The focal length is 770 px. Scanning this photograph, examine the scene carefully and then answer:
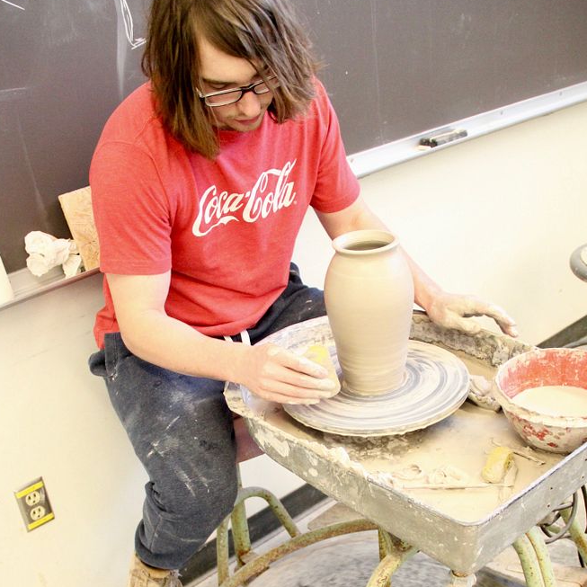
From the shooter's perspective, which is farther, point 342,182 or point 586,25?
point 586,25

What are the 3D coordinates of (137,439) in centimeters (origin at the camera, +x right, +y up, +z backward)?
(-26, -25, -130)

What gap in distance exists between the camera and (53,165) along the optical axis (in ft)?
4.64

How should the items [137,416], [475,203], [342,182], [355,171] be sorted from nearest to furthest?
[137,416] → [342,182] → [355,171] → [475,203]

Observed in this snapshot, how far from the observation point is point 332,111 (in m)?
1.50

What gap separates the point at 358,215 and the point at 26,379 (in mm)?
745

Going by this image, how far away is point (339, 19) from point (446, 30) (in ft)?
1.19

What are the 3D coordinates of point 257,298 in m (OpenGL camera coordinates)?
(-0.07, -0.01, -1.50)

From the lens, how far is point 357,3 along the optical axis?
1.76 m

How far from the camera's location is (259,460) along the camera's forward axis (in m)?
1.98

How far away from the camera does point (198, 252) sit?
137 centimetres

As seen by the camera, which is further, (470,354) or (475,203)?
(475,203)

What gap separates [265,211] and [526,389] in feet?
1.83

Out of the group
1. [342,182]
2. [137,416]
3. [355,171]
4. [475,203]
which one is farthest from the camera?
[475,203]

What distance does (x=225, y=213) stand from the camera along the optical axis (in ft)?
4.48

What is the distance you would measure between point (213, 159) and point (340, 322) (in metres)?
0.36

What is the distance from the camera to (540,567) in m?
1.12

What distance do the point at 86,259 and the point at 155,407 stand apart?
34 centimetres

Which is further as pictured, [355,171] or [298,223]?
[355,171]

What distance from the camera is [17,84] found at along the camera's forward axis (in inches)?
52.5

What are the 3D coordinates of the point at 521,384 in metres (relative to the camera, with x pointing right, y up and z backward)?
(0.35, -0.14, -1.17)

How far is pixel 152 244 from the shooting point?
124cm

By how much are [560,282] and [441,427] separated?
169 centimetres
